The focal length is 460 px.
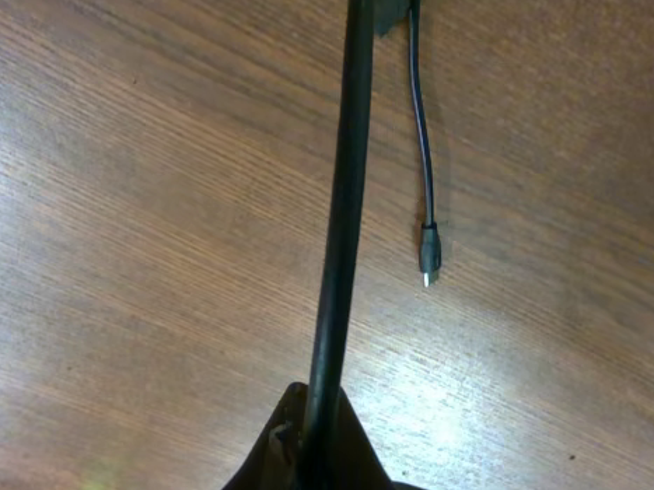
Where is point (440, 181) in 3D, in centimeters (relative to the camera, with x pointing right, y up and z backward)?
(4.5, 2.5, -18.1)

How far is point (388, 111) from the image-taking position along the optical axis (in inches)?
6.67

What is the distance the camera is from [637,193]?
183mm

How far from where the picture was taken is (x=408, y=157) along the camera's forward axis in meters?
0.176

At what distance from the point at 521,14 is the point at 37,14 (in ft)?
0.548

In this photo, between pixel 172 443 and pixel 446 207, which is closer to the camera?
pixel 446 207

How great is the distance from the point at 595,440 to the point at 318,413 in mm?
233

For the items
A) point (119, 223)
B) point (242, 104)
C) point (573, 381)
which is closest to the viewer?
point (242, 104)

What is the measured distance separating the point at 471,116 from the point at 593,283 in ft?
0.314

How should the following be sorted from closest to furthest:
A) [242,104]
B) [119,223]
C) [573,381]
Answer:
[242,104], [119,223], [573,381]

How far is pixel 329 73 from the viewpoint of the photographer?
0.537ft

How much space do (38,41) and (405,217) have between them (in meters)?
0.150

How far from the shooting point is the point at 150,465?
0.248 metres

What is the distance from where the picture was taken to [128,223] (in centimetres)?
18.8

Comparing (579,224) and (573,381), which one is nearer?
(579,224)

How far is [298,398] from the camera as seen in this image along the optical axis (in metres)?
0.085

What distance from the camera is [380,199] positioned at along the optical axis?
0.184 metres

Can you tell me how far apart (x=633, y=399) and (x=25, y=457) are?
1.061ft

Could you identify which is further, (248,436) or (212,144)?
(248,436)

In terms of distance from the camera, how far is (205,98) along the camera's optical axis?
0.549 feet

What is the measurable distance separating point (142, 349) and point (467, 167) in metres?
0.168

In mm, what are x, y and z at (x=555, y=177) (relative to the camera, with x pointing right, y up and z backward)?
(90, 27, -180)

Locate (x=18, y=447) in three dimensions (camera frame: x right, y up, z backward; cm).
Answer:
(-16.7, -11.0, -24.3)
